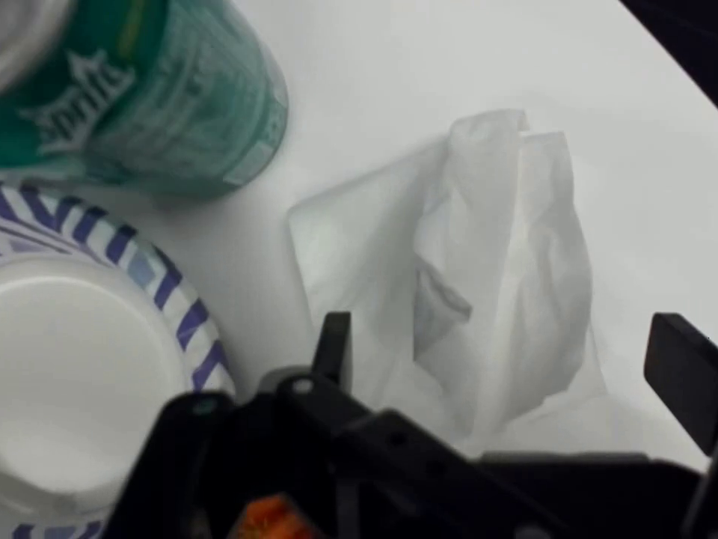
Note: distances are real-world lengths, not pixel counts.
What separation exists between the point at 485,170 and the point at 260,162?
7.9 cm

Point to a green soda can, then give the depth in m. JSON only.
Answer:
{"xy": [203, 98], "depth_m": 0.127}

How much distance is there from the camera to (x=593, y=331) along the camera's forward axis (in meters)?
0.202

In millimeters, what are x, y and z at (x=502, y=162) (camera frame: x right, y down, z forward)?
(43, -32, 162)

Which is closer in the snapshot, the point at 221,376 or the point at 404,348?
the point at 221,376

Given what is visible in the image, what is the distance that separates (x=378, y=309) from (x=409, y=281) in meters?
0.015

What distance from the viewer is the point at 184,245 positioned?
210 millimetres

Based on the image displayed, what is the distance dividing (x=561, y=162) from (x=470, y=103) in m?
0.048

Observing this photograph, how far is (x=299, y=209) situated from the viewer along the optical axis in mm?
206

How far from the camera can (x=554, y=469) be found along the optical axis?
9.1 cm

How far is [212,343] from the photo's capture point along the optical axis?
175 millimetres

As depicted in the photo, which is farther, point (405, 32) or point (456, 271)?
point (405, 32)

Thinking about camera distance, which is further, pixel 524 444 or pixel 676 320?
pixel 524 444

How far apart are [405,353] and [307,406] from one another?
3.87 inches

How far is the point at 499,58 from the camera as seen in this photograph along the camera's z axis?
0.649 feet

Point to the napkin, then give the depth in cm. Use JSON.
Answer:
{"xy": [502, 284], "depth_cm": 14.8}

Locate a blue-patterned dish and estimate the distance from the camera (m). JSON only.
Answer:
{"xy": [54, 374], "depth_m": 0.211}

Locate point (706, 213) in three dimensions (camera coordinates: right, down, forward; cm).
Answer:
(12.9, -2.1, 19.6)

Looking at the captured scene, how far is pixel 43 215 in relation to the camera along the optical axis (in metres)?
0.177

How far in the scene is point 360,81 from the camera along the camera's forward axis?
0.663 ft
